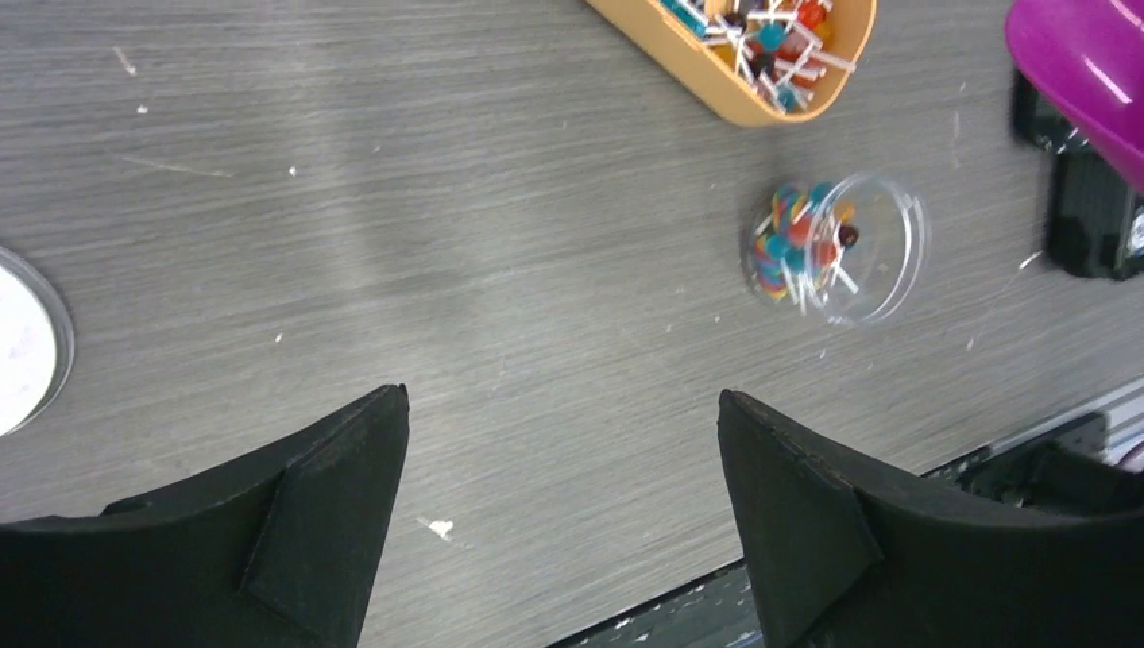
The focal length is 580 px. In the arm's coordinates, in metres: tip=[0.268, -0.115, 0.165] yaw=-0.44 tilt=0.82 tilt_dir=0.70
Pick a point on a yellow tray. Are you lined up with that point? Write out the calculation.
Yellow tray: pixel (721, 84)
Spot straight below the gripper: (439, 322)
Offset right in the picture ~ 0.131 m
Offset up in the picture ~ 0.116 m
Picture right, in the arm's axes = (cos(yaw), sin(yaw)) = (cos(-0.44), sin(-0.44)) = (0.905, -0.426)
Picture up, in the arm's axes = (-sin(yaw), cos(yaw)) = (0.426, 0.905)
Move = offset right * picture right + offset up * picture up = 0.131 * (0.905, -0.426) + 0.116 * (0.426, 0.905) = (0.168, 0.049) m
Target = tip + move = (0.268, -0.115) + (0.168, 0.049) = (0.436, -0.066) m
Length of the move = sqrt(0.168**2 + 0.049**2) = 0.175 m
Lined up (within 0.02 m)? 0.175 >= 0.02, so no
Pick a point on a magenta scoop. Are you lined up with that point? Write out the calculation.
Magenta scoop: pixel (1074, 39)
Spot straight below the gripper: (439, 322)
Offset right in the picture ~ 0.196 m
Offset up in the picture ~ 0.111 m
Picture right, in the arm's axes = (cos(yaw), sin(yaw)) = (cos(-0.44), sin(-0.44)) = (0.905, -0.426)
Picture up, in the arm's axes = (-sin(yaw), cos(yaw)) = (0.426, 0.905)
Move = offset right * picture right + offset up * picture up = 0.196 * (0.905, -0.426) + 0.111 * (0.426, 0.905) = (0.225, 0.017) m
Target = tip + move = (0.268, -0.115) + (0.225, 0.017) = (0.493, -0.098) m
Length of the move = sqrt(0.225**2 + 0.017**2) = 0.226 m
Lined up (within 0.02 m)? 0.226 >= 0.02, so no
